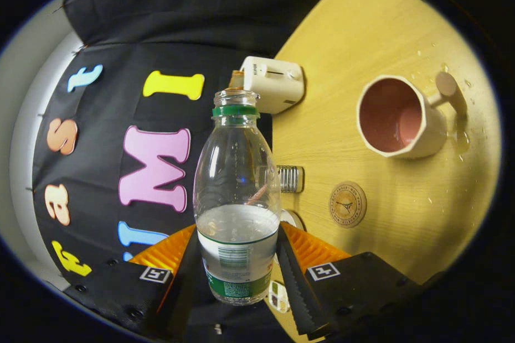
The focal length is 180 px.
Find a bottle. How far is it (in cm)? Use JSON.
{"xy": [237, 181], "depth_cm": 10.5}
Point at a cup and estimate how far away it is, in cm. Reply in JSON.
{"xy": [389, 112], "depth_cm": 14.5}
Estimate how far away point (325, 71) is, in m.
0.38
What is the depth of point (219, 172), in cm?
10.6
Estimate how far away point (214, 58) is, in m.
0.83
